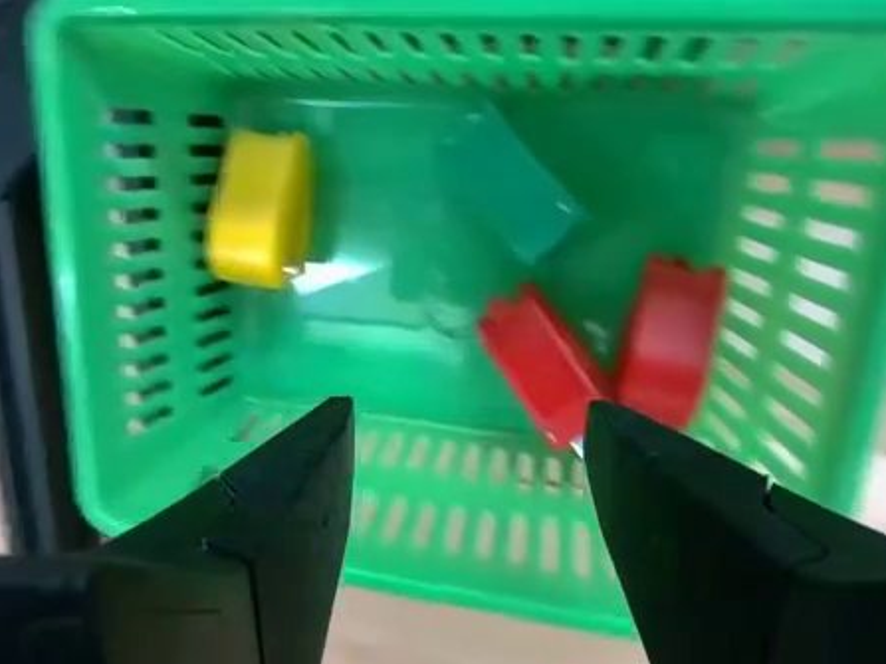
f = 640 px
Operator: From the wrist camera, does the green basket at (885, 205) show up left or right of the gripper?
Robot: right
